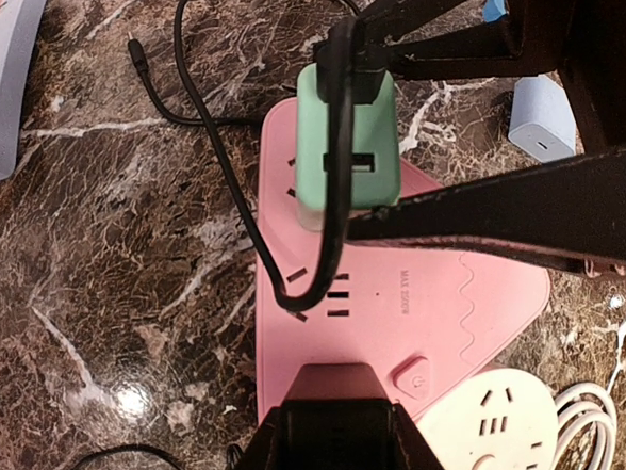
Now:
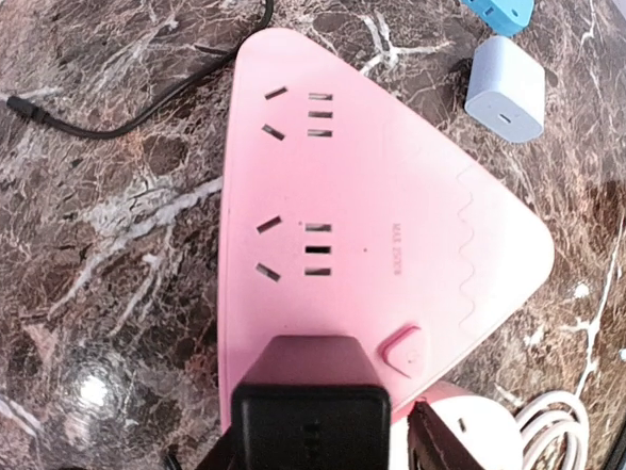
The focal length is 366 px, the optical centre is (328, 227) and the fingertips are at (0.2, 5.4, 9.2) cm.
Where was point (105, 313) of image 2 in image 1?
[214, 314]
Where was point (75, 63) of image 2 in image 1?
[175, 97]
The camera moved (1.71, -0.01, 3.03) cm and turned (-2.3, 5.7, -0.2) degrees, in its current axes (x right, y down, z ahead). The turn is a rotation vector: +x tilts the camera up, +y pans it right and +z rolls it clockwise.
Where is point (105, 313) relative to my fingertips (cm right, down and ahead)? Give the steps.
In image 1: (214, 314)
Lens distortion: too large to triangulate
Depth by eye ≈ 11.2 cm
Right of the camera ≈ -8.0 cm
Down from the camera ≈ 3.1 cm
From the fingertips = (right, down, depth) - fingertips = (-8.0, 3.1, 11.2) - (0.2, 5.4, 9.2) = (-8.2, -2.3, 2.0) cm
Between the fingers? no
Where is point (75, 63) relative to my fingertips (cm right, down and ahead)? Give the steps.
In image 1: (175, 97)
Lens distortion: too large to triangulate
Depth by eye ≈ 11.5 cm
Right of the camera ≈ -10.4 cm
Down from the camera ≈ -6.7 cm
From the fingertips = (right, down, depth) - fingertips = (-10.4, -6.7, 11.5) - (0.2, 5.4, 9.2) = (-10.6, -12.1, 2.3) cm
Between the fingers? no
